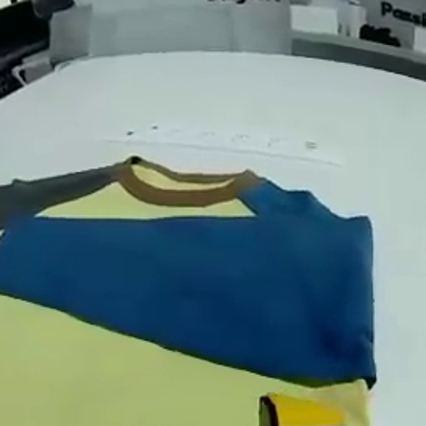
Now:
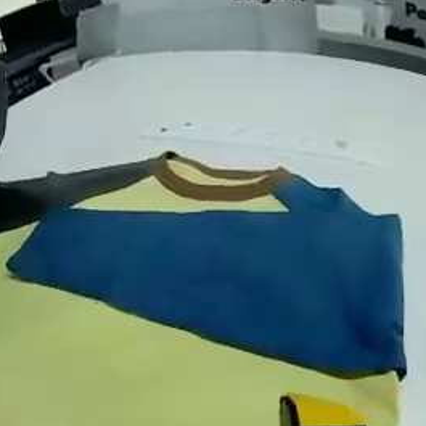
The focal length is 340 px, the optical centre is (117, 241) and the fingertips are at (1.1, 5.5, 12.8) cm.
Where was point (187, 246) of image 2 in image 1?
[151, 254]
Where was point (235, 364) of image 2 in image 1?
[200, 373]
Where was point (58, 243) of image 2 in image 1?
[23, 252]
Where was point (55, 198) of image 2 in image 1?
[20, 206]
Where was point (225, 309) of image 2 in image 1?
[190, 318]
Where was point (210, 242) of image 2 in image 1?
[175, 249]
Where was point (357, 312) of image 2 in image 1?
[325, 319]
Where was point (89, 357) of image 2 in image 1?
[54, 368]
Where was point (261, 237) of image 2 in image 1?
[226, 243]
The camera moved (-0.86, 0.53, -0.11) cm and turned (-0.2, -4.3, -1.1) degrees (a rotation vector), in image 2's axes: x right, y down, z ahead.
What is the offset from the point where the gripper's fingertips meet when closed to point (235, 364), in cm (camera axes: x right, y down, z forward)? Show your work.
In image 1: (200, 373)
Lens distortion: noticeable, but triangulation still works here
With the camera's turn undone = (200, 373) rotated by (0.2, 4.3, 1.1) degrees = (225, 376)
Shift in y = 376 − 364 = 12 px
Pixels from centre = 376 − 241 = 135 px
Depth = (focal length × move down − pixels from centre × move ahead) / shift = (340 × 0.53 − 135 × (-0.11)) / 12 = (180.2 − (-14.85)) / 12 = 195.05 / 12 = 16.3 cm
Right of the camera ≈ 6.2 cm
Down from the camera ≈ 6.4 cm
From the fingertips = (right, down, depth) − fingertips = (6.2, 6.4, 16.3) − (1.1, 5.5, 12.8) = (5.1, 0.9, 3.5) cm
Between the fingers? no
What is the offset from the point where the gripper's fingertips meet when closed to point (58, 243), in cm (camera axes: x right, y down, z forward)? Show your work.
In image 1: (23, 252)
Lens distortion: small
With the camera's turn undone = (23, 252) rotated by (0.2, 4.3, 1.1) degrees = (50, 249)
Shift in x = 50 − 58 = -8 px, too small to triangulate
Depth ≈ 28.0 cm
Right of the camera = (x − centre x) × depth / focal length = (58 − 117) × 28.0 / 340 = -4.9 cm
Down from the camera = (y − centre y) × depth / focal length = (243 − 241) × 28.0 / 340 = 0.2 cm
From the fingertips = (right, down, depth) − fingertips = (-4.9, 0.2, 28.0) − (1.1, 5.5, 12.8) = (-6.0, -5.3, 15.2) cm
Between the fingers? no
